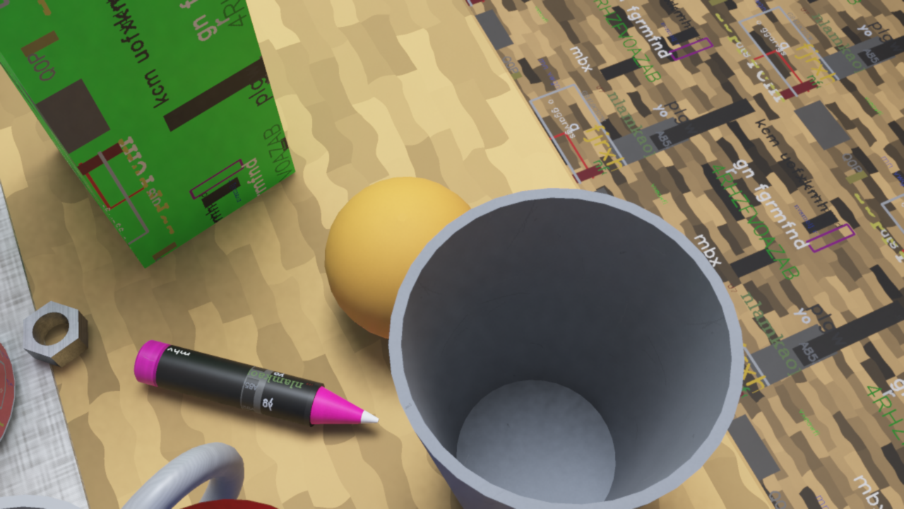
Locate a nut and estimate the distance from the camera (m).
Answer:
[47,322], 0.337 m

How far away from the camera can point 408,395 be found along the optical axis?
0.218 metres

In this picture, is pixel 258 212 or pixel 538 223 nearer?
pixel 538 223

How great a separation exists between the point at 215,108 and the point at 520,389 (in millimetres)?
143

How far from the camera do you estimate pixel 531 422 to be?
0.321 meters

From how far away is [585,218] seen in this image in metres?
0.249

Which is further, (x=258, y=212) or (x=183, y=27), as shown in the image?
(x=258, y=212)

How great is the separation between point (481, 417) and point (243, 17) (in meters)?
0.154

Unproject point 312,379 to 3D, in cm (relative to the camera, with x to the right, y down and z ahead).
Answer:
(-5.0, 4.5, 33.3)

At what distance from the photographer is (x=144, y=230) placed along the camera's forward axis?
0.337 meters

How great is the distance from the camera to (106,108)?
282mm

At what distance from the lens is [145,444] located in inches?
12.70

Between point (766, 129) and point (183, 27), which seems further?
point (766, 129)

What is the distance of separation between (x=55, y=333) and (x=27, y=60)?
12.7 cm

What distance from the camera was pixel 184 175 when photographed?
12.96 inches

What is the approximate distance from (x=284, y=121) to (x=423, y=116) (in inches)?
2.27

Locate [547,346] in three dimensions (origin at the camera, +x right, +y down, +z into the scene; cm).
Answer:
(3.2, 3.1, 30.8)

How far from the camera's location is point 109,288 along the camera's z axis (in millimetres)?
351
